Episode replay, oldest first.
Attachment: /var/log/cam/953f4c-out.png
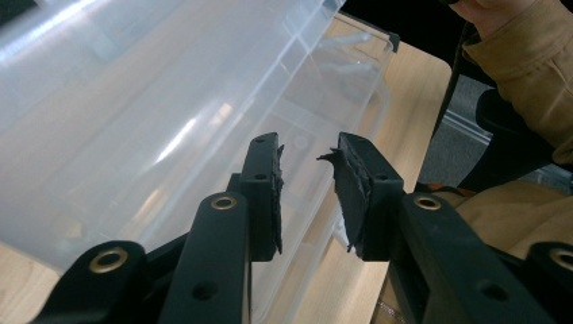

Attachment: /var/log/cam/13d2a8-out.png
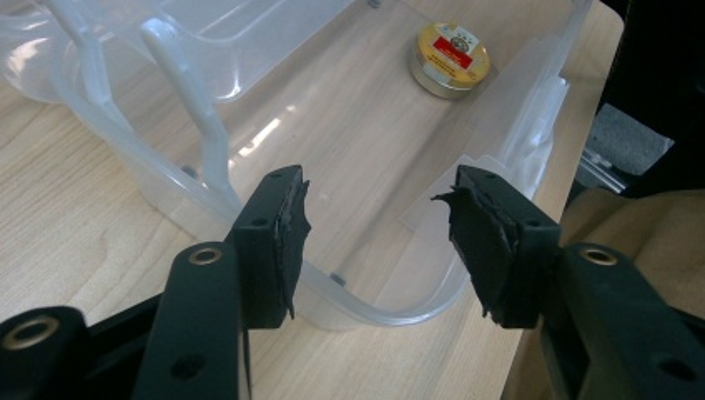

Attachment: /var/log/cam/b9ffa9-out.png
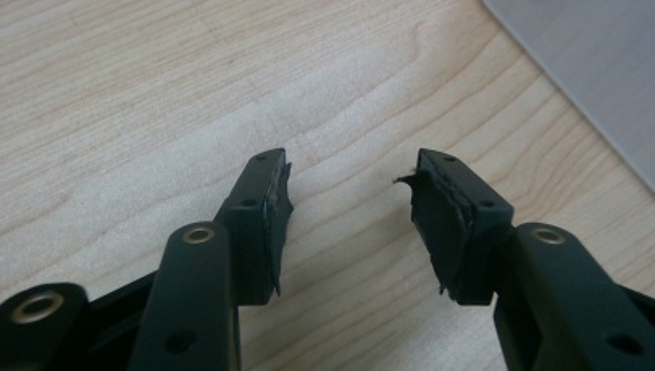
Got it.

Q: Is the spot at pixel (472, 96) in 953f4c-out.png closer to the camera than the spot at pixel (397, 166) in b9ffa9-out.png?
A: no
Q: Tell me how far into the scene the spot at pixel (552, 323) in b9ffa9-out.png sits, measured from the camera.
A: approx. 5.4cm
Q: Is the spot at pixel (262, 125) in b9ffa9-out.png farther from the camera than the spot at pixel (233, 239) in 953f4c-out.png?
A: yes
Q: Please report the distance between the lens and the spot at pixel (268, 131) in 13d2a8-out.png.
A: approx. 26.6cm
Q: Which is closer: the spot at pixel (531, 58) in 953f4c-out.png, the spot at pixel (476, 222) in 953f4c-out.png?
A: the spot at pixel (531, 58) in 953f4c-out.png
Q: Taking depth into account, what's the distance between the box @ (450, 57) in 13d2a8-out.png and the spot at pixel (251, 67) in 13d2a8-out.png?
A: approx. 16.7cm
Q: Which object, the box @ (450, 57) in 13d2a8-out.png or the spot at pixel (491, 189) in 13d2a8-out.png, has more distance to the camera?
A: the box @ (450, 57) in 13d2a8-out.png
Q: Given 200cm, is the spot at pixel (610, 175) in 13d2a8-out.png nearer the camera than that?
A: yes
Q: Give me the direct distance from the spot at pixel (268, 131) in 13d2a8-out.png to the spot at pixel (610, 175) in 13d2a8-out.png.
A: approx. 146.0cm
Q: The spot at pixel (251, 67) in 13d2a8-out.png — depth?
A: approx. 28.6cm
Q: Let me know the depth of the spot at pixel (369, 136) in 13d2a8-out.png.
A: approx. 28.8cm
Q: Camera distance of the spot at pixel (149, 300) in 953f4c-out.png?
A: approx. 6.2cm
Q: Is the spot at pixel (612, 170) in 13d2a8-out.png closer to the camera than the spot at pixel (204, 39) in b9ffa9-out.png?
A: no
